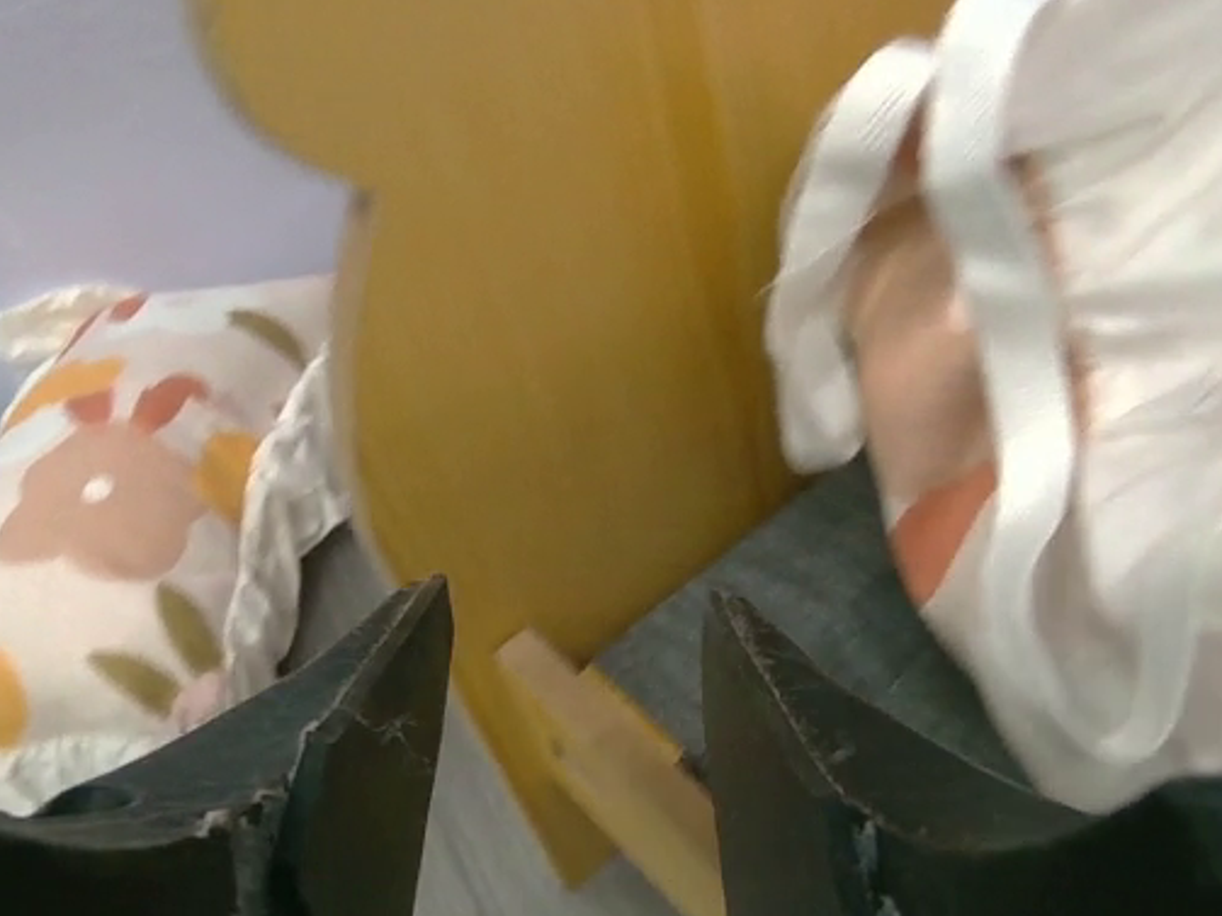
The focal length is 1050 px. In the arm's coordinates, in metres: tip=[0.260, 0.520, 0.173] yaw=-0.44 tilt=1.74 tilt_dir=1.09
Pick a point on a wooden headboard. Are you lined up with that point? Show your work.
Wooden headboard: pixel (559, 71)
Where the gripper would land if it went straight down: (651, 840)
Error right in the image ≈ 0.009 m, ignoring height (the point only appears left of the landing spot because of the viewpoint)
Error up in the image ≈ 0.072 m
Image right, in the arm's axes = (cos(yaw), sin(yaw)) = (cos(-0.44), sin(-0.44)) = (0.905, -0.426)
Image up, in the arm's axes = (-sin(yaw), cos(yaw)) = (0.426, 0.905)
Move = error right × image right + error up × image up = 0.009 × (0.905, -0.426) + 0.072 × (0.426, 0.905) = (0.039, 0.061) m
New position = tip + move = (0.260, 0.520) + (0.039, 0.061) = (0.299, 0.581) m
Distance to move = √(0.039² + 0.061²) = 0.072 m
Lined up (within 0.02 m)? 0.072 ≥ 0.02, so no
